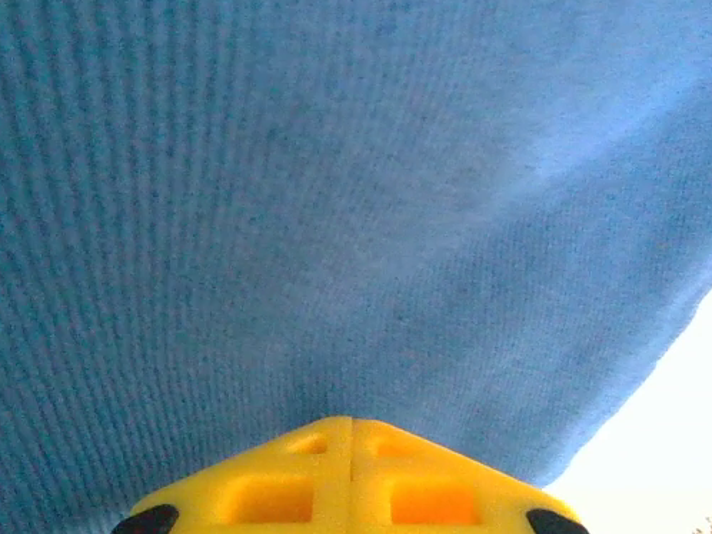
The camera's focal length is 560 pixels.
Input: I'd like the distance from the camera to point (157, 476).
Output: Approximately 8.7 centimeters.
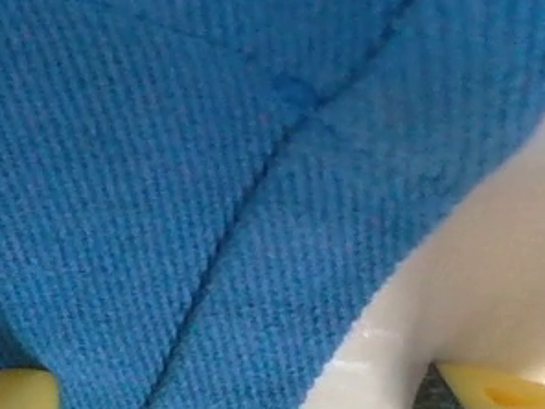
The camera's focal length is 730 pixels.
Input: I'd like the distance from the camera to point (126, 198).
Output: Approximately 7.7 centimeters.
